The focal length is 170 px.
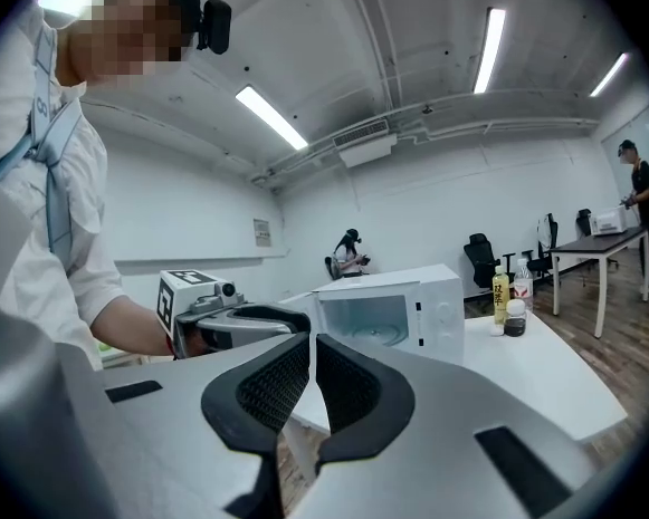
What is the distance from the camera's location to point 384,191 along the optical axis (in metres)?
2.76

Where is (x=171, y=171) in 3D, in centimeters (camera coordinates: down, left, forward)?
(-115.5, 202.5, 156.9)

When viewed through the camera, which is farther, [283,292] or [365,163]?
[283,292]

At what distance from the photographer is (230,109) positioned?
1519mm

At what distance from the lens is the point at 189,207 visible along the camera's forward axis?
5.976ft

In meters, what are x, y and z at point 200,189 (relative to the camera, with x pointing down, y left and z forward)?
(-1.011, 1.796, 1.973)

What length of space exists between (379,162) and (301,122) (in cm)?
153.3

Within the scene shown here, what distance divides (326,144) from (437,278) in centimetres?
295.7

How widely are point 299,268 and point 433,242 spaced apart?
2.53 metres

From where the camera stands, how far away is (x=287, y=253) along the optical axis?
3.59 m

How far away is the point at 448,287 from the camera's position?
0.33m

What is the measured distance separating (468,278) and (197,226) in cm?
415.2

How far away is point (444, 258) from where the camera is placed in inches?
96.44

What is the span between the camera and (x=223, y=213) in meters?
2.32

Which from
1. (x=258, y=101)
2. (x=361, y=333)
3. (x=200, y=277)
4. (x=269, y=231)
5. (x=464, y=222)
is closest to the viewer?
(x=200, y=277)

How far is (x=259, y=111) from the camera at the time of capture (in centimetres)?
131.2

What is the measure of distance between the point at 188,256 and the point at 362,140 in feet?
9.66

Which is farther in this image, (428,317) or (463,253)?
(463,253)

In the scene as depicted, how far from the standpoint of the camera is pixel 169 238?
5.168ft

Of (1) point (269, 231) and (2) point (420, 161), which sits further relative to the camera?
(1) point (269, 231)

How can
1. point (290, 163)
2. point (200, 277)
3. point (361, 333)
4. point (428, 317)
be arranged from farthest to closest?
point (290, 163)
point (361, 333)
point (428, 317)
point (200, 277)

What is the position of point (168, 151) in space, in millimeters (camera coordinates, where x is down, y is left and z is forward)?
(-1459, 2120, 1494)

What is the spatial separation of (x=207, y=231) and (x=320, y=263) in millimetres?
2054
